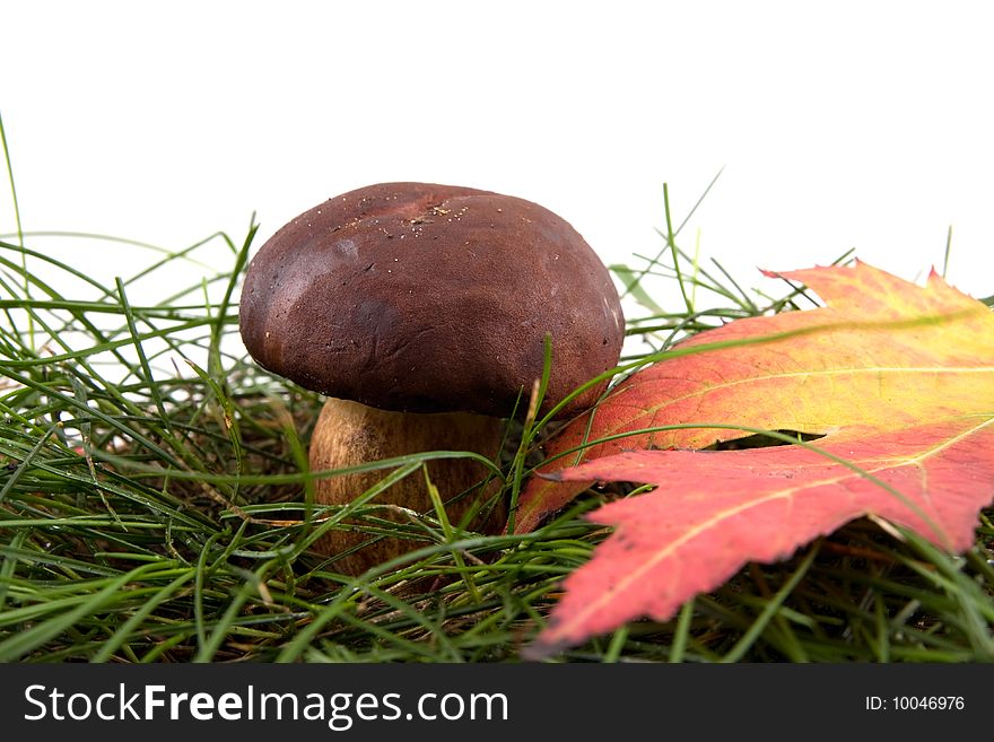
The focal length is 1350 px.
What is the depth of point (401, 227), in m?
0.26
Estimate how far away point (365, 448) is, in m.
0.28
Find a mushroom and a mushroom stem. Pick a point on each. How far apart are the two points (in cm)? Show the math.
Mushroom: at (426, 332), depth ≈ 24.0 cm
Mushroom stem: at (411, 492), depth ≈ 28.0 cm
Offset across the image ≈ 3.3 cm
Depth offset = 28.0 - 24.0 = 4.0 cm
Total distance = sqrt(offset across the image^2 + depth offset^2) = sqrt(3.3^2 + 4.0^2) = 5.2 cm
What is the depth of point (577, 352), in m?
0.25
